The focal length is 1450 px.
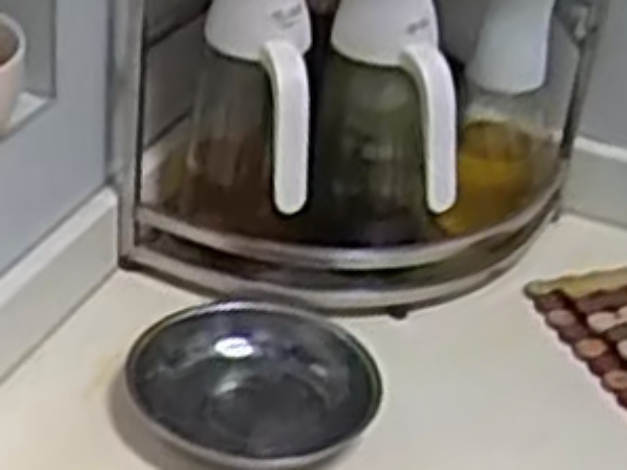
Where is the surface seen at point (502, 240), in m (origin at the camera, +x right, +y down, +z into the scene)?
(0.127, 0.004, 0.979)

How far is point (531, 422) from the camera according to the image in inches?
33.91

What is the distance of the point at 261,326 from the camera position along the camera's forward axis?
2.853 feet

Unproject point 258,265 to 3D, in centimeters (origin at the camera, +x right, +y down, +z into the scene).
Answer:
(-3.6, 2.0, 95.5)

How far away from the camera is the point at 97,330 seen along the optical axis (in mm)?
890

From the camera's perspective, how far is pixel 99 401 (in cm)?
83.2

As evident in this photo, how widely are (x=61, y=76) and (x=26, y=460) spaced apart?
0.23m

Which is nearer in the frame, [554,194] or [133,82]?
[133,82]

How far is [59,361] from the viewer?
86.0 cm

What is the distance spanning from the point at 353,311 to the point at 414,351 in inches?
2.28

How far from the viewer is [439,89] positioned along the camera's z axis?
0.86 meters

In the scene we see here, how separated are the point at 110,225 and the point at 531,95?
290 mm

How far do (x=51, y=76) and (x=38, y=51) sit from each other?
1.8 cm

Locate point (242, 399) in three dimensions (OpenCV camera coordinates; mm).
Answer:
(-43, 100, 877)

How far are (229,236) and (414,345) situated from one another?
143mm

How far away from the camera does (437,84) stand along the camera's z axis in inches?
34.01

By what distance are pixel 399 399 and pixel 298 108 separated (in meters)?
0.18

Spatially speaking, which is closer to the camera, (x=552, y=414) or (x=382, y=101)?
(x=552, y=414)

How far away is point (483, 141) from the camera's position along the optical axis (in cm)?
97.1

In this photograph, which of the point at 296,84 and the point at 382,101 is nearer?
the point at 296,84

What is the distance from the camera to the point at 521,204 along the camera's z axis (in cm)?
97.8
